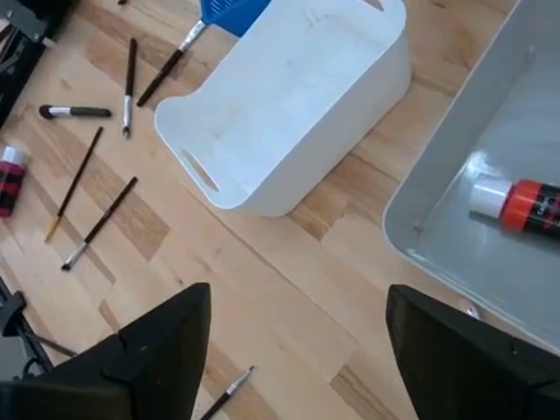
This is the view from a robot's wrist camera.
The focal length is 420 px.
Would it be wrong to say the white cap near (x=491, y=189) is in the right half of the picture?
Answer: no
If only the right half of the picture were kept, would the white cap near (x=491, y=189) be cropped out?
Answer: no
